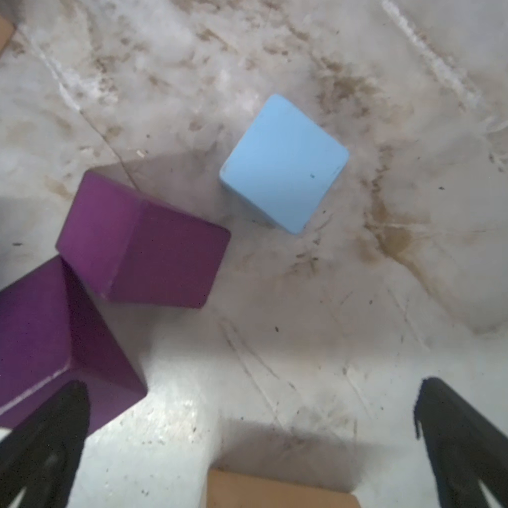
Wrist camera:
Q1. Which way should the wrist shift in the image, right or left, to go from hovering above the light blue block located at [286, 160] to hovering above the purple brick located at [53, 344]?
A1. left

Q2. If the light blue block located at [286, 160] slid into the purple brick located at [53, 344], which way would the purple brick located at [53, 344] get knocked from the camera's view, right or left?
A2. left

